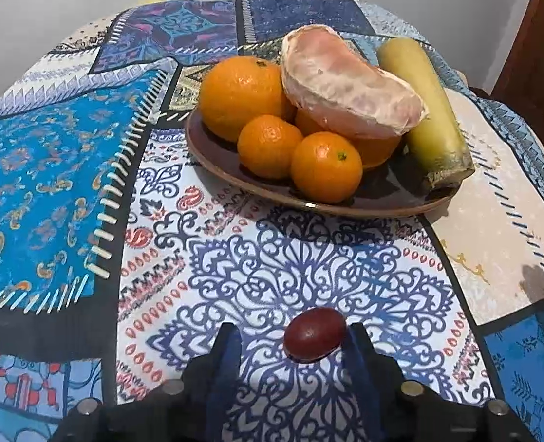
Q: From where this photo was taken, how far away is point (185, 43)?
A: 35.2 cm.
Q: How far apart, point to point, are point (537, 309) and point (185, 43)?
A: 47.3 cm.
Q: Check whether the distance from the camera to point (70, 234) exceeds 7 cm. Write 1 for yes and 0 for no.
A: 1
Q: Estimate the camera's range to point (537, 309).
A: 12.8 cm.
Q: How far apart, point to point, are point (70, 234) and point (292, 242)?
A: 12.9 cm.
